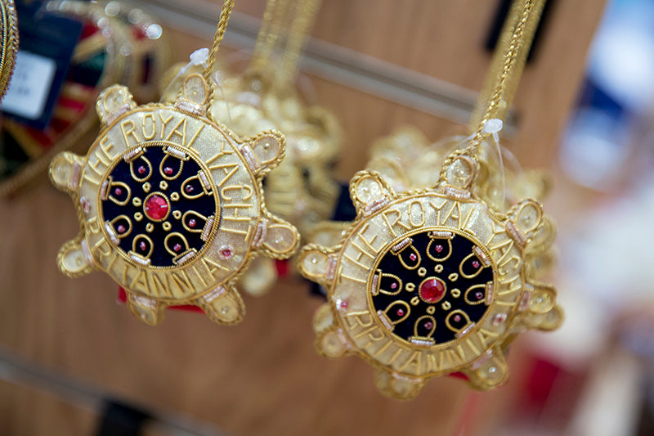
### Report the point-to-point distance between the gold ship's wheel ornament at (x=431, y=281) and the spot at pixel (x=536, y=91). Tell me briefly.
14.2 centimetres or so.

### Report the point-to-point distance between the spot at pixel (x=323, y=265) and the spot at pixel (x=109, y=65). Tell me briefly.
14.4 centimetres or so.

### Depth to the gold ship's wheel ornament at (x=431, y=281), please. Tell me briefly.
Close to 29.1 centimetres.

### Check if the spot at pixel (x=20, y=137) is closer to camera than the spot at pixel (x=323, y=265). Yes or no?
no

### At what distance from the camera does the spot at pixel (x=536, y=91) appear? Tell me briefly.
That's 39.1 centimetres.

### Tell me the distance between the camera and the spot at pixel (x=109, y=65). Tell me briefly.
Around 37.1 centimetres.

